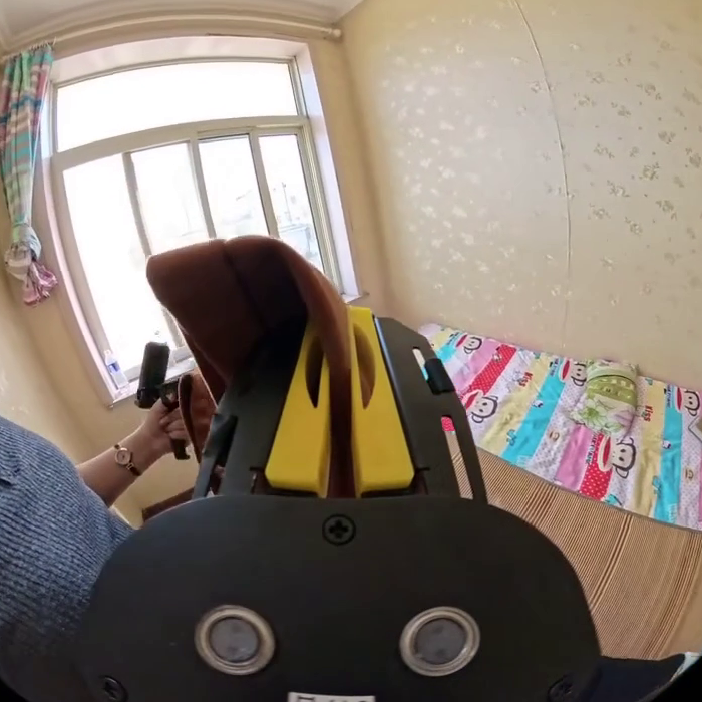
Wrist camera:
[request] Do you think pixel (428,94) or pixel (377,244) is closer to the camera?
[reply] pixel (428,94)
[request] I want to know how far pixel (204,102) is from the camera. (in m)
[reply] roughly 1.45m
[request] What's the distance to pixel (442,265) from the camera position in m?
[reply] roughly 2.11m
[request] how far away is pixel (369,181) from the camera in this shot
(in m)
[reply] roughly 2.25m
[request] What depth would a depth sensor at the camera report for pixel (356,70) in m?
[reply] roughly 1.69m
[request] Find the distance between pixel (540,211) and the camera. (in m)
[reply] roughly 1.36m
